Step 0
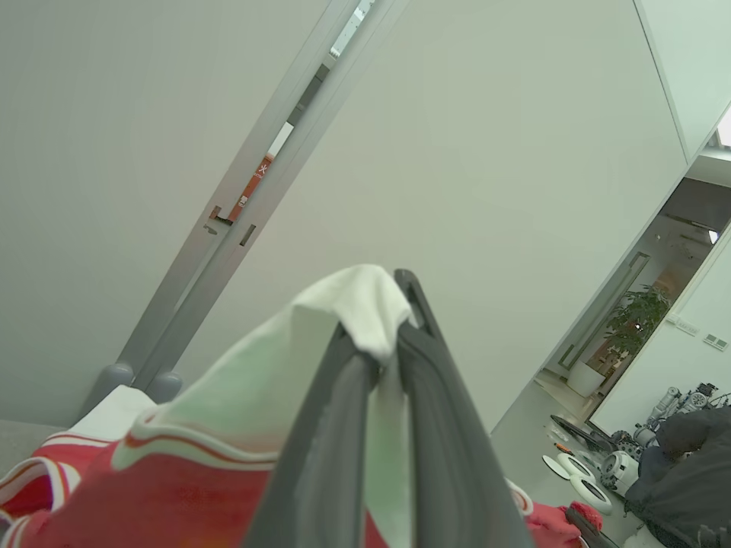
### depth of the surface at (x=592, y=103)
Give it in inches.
28.6 in.

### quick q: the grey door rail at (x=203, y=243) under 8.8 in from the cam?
No.

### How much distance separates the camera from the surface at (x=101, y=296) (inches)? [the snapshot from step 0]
19.0 in.

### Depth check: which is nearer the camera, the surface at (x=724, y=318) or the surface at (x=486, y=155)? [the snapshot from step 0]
The surface at (x=486, y=155).

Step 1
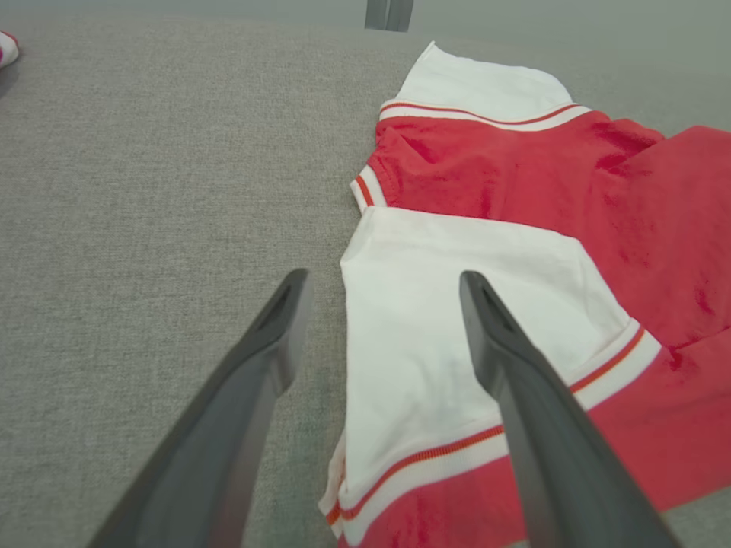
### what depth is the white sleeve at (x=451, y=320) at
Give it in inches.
6.2 in.

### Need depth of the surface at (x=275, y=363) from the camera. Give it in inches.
3.1 in.

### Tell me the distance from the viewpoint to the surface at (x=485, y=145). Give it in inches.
8.4 in.

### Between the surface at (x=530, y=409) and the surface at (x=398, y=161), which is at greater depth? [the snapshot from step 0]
The surface at (x=530, y=409).

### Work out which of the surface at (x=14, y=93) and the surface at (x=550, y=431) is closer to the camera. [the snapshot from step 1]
The surface at (x=550, y=431).

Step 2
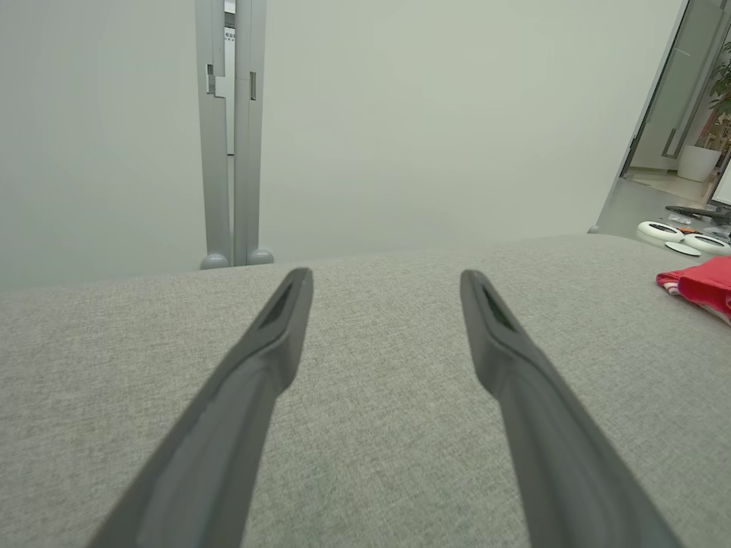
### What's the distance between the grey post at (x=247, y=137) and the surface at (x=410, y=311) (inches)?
15.7 in.

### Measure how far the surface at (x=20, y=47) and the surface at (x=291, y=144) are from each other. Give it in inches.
12.4 in.

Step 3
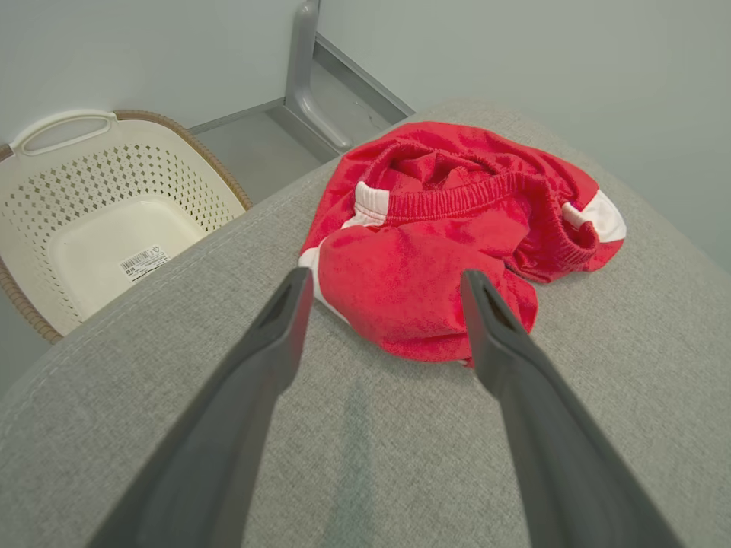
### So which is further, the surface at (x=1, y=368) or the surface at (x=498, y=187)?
The surface at (x=1, y=368).

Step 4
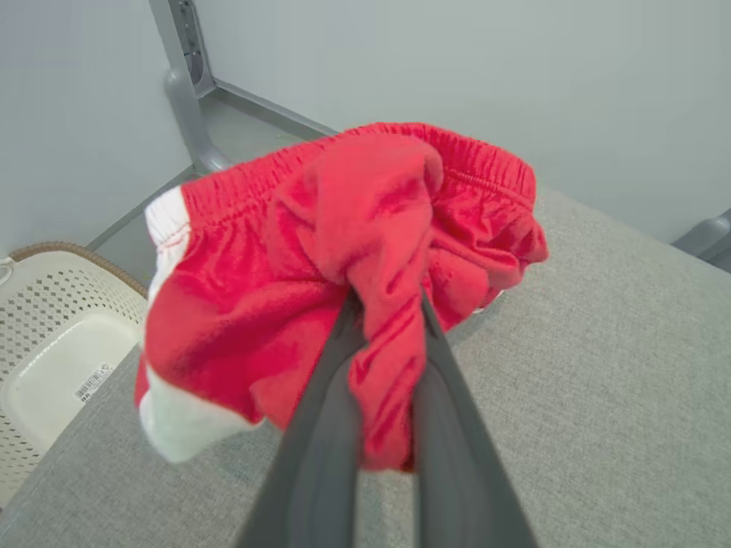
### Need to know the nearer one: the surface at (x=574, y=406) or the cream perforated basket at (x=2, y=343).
The surface at (x=574, y=406).

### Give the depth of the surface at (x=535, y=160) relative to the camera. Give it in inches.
23.3 in.

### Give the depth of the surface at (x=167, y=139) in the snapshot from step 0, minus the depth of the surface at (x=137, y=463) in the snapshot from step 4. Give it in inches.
9.4 in.

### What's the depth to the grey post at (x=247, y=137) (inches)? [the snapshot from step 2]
20.4 in.

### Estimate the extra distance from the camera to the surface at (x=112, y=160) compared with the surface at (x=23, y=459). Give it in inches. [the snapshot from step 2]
12.9 in.

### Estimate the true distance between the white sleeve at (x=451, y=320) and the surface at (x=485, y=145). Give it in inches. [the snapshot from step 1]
4.6 in.

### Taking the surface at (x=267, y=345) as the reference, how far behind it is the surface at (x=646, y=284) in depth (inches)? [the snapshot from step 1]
4.3 in.

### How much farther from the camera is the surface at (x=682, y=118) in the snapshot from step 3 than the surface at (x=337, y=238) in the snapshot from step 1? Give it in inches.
12.3 in.

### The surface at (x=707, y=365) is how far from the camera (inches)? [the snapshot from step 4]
9.7 in.

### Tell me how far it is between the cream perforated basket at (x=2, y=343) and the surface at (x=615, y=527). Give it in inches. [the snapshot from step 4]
28.1 in.

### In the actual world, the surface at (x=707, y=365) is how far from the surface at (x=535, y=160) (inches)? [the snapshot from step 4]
16.9 in.

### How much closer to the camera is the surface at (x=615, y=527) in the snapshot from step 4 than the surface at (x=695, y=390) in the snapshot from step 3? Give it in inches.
1.6 in.

